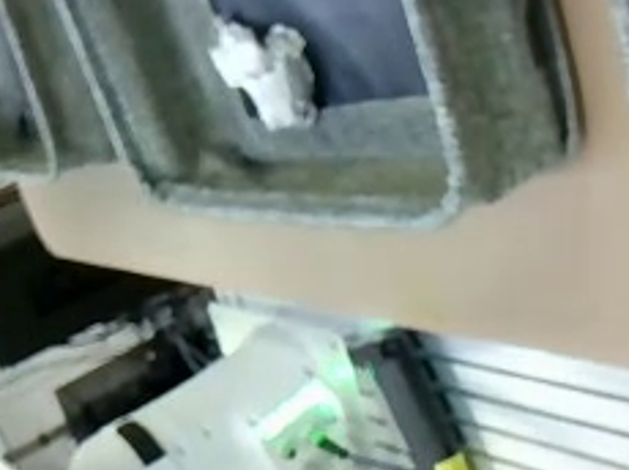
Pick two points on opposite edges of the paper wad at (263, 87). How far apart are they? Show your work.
Actual size ≈ 5.0 cm
Edge pixels: (263, 36), (263, 124)
Size in pixels = 124 − 36 = 88 px
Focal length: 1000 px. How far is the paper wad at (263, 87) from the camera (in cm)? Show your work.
Depth = focal length × actual size ÷ size in pixels = 1000 × 5.0 ÷ 88 = 56.8 cm
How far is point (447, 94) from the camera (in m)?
0.35
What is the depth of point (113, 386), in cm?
288.8
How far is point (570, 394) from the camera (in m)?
0.67
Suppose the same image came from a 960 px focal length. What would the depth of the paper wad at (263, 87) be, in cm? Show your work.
Depth = focal length × actual size ÷ size in pixels = 960 × 5.0 ÷ 88 = 54.5 cm
